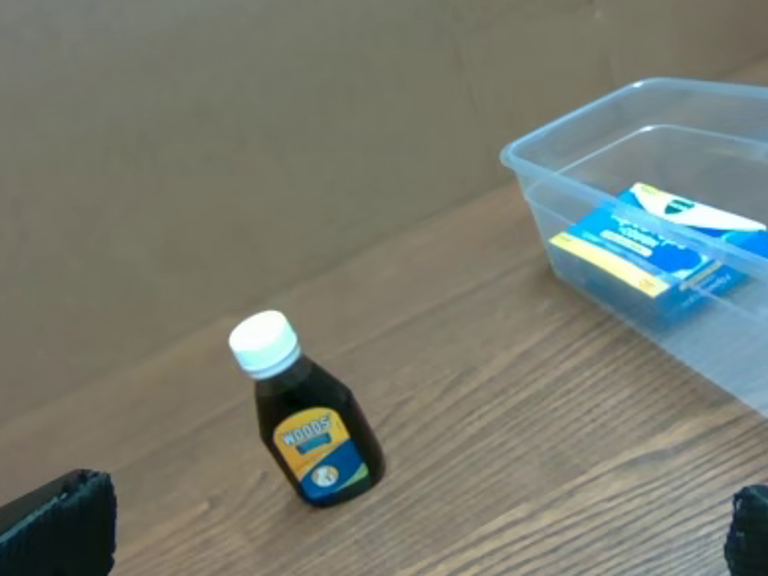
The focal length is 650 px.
the bottle at x=319, y=438 depth:
32.6 cm.
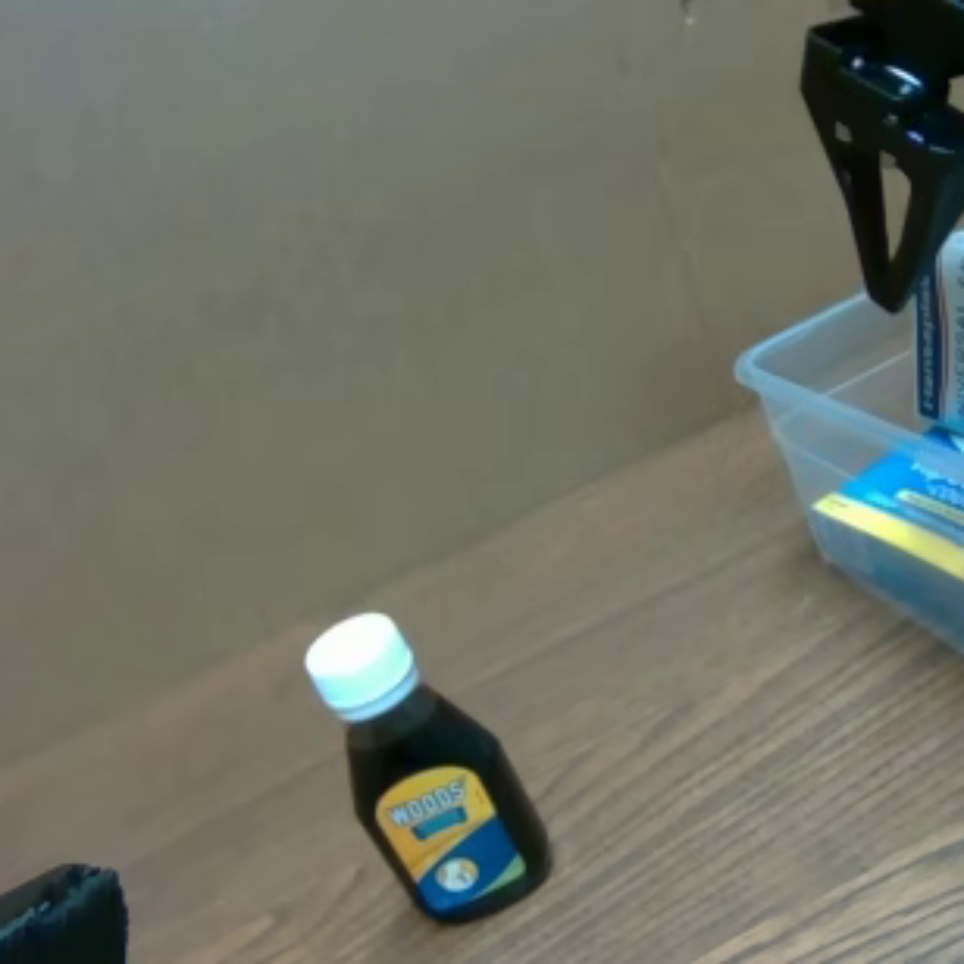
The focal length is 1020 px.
the bottle at x=439, y=799 depth:
32.3 cm.
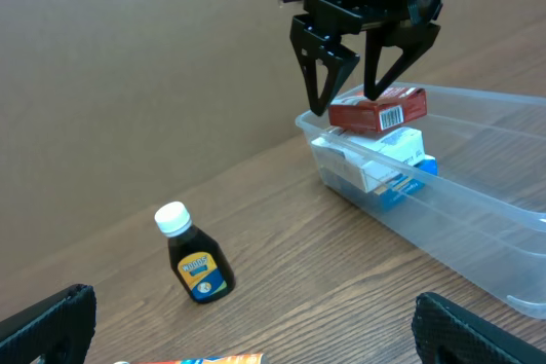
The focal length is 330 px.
the red box depth:
34.8 cm.
